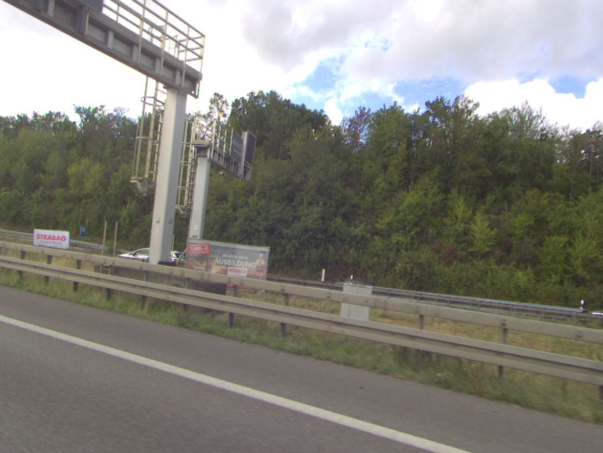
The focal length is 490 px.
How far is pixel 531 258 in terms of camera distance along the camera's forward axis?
56.5 m

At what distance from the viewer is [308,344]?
29.3 ft

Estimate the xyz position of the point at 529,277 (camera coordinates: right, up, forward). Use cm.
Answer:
(2439, -531, 5307)

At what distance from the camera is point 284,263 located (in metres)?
55.9

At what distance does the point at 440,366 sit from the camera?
8159 mm

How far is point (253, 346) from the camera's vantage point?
8.90 meters

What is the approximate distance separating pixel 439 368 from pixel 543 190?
7188 centimetres

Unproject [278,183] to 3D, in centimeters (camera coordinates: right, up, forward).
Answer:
(-305, 522, 6371)

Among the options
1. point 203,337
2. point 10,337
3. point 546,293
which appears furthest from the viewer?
point 546,293

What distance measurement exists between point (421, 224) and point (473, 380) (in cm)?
5173

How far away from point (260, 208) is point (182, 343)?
5081 centimetres

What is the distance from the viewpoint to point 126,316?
1051cm

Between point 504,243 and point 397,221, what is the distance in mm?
12279

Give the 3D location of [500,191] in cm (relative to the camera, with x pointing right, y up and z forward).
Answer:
(2617, 440, 6624)

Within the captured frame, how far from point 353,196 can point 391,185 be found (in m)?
9.24

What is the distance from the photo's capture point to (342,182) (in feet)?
199

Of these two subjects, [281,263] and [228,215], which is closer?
[281,263]

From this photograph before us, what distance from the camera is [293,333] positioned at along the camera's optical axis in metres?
9.69

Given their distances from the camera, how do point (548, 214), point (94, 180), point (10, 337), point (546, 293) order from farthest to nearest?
point (94, 180)
point (548, 214)
point (546, 293)
point (10, 337)

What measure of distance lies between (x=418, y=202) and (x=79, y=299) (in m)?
51.7

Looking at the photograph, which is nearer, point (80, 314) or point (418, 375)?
point (418, 375)

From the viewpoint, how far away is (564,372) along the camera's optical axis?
22.4 ft

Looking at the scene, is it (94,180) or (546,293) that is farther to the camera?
(94,180)
